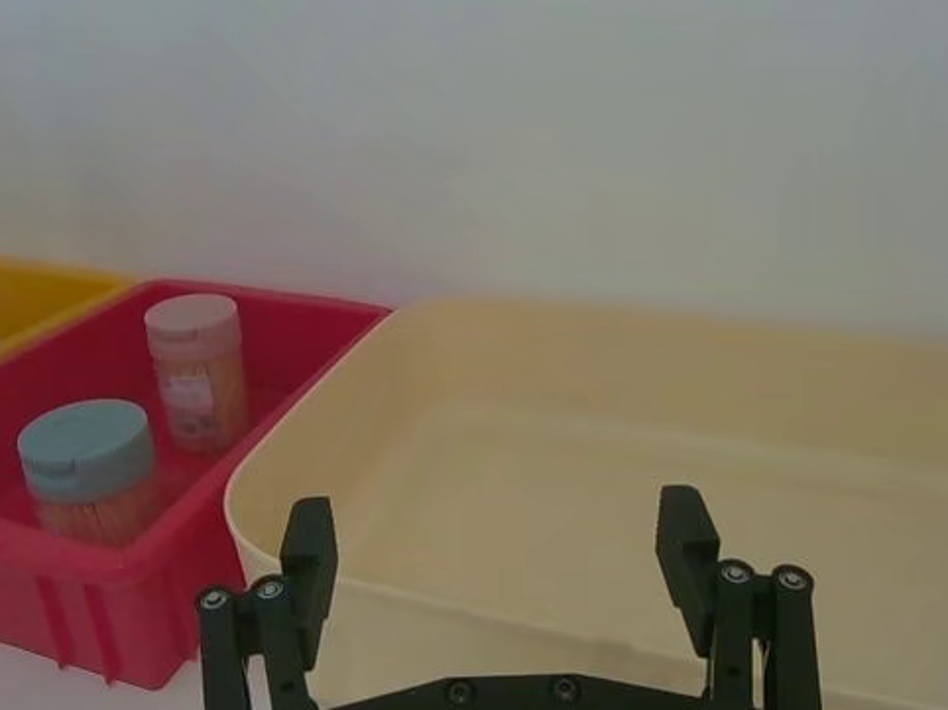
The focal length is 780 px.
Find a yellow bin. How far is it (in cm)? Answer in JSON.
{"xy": [18, 297], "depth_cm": 54.1}
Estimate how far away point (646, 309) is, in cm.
44.5
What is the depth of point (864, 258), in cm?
40.6
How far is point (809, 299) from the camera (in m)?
0.423
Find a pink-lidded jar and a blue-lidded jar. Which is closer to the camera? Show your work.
Pink-lidded jar: pixel (193, 329), depth ≈ 41.2 cm
Blue-lidded jar: pixel (89, 455), depth ≈ 30.0 cm
Compare the depths: 30.0 < 41.2
Answer: blue-lidded jar
